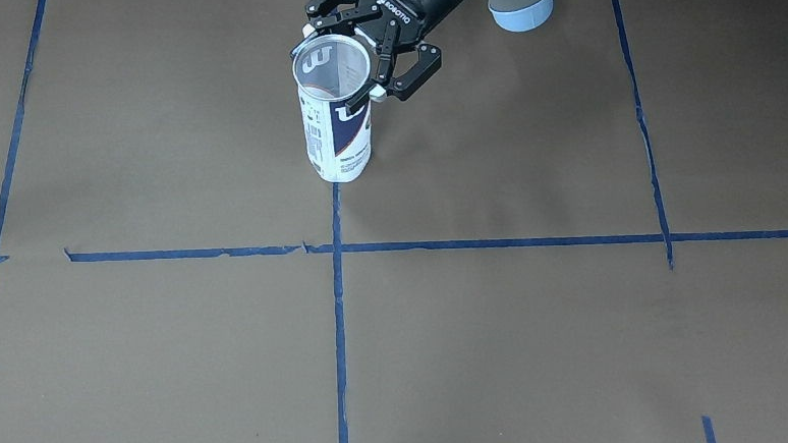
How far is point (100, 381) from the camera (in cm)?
75.9
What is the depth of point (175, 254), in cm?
82.3
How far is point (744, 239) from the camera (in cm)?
85.8
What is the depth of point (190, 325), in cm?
79.0
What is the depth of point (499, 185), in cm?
87.6
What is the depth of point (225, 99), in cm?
91.4
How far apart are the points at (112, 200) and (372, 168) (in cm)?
31.5
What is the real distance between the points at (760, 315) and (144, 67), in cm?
81.8
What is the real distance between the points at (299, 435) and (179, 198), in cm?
31.1
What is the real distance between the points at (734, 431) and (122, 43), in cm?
87.4
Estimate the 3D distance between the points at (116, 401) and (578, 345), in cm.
51.3
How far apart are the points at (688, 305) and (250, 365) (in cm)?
50.8
